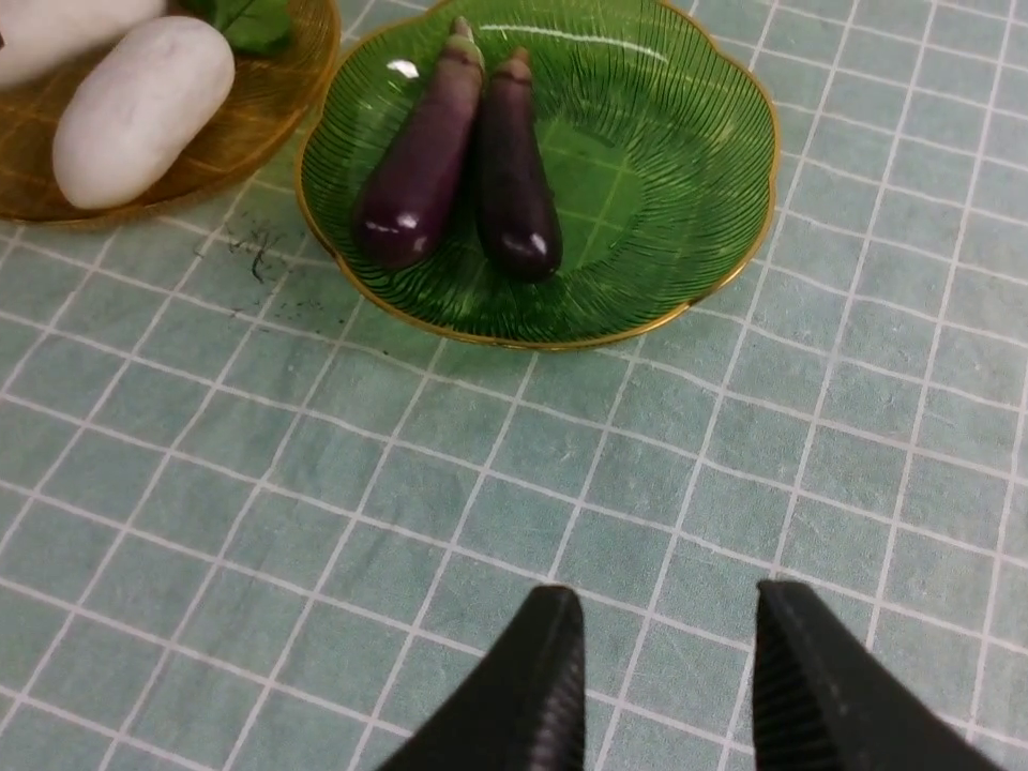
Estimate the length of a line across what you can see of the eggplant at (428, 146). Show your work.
True size ≈ 3.8 cm
Edge pixels: (399, 130), (464, 165)
Size in the image = √((464 − 399)² + (165 − 130)²) = 74 px
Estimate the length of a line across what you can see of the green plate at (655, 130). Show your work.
True size ≈ 24.6 cm
Edge pixels: (298, 174), (775, 174)
Size in the image = 775 − 298 = 477 px
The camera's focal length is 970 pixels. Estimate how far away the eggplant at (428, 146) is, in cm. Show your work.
Depth = focal length × true size / size in the image = 970 × 3.8 / 74 = 49.8 cm
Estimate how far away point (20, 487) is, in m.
0.45
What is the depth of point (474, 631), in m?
0.43
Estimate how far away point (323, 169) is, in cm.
50.7
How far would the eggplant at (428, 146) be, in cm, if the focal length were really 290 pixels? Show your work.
Depth = focal length × true size / size in the image = 290 × 3.8 / 74 = 14.9 cm
